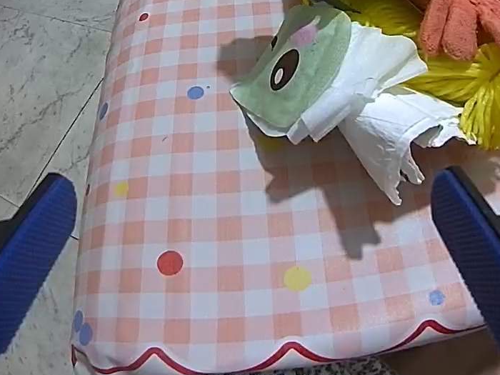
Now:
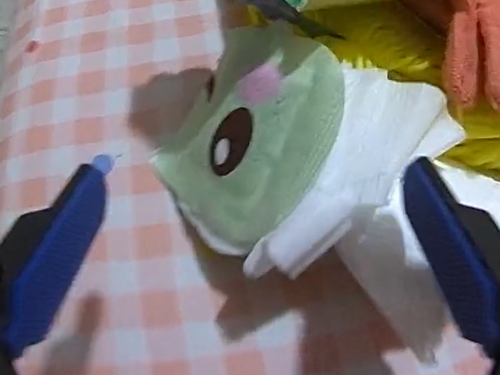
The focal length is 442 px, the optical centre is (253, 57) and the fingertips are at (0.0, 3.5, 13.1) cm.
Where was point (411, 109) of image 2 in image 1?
[391, 49]
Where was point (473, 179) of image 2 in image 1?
[436, 102]
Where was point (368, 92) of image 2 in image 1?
[366, 38]
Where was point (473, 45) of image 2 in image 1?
[442, 19]
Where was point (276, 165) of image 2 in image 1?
[310, 79]
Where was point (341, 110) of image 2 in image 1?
[347, 46]
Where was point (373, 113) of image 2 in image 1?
[368, 50]
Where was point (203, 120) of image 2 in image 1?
[268, 61]
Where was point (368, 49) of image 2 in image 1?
[374, 19]
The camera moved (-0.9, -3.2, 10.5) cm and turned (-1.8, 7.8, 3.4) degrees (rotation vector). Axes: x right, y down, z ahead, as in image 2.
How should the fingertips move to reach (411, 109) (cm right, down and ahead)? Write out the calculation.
In image 1: (391, 49)
Lens distortion: small
With the camera's turn undone = (391, 49) rotated by (1.8, -7.8, -3.4) degrees = (326, 29)
Disparity in x = 326 - 411 = -85 px
Pixels from centre = 326 - 253 = 73 px
Depth = (focal length × move right - pixels from centre × move ahead) / disparity = (442 × (-0.9) - 73 × 10.5) / (-85) = (-397.8 - 766.5) / (-85) = -1164.3 / (-85) = 13.7 cm
Right of the camera ≈ 5.1 cm
Down from the camera ≈ 1.7 cm
From the fingertips = (right, down, depth) - fingertips = (5.1, 1.7, 13.7) - (0.0, 3.5, 13.1) = (5.1, -1.8, 0.6) cm
Between the fingers? no
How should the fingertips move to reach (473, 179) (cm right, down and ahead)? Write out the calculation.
In image 1: (436, 102)
Lens distortion: too large to triangulate
Estimated depth ≈ 14.2 cm
Right of the camera ≈ 8.0 cm
Down from the camera ≈ 4.4 cm
From the fingertips = (right, down, depth) - fingertips = (8.0, 4.4, 14.2) - (0.0, 3.5, 13.1) = (8.0, 0.9, 1.1) cm
Between the fingers? no
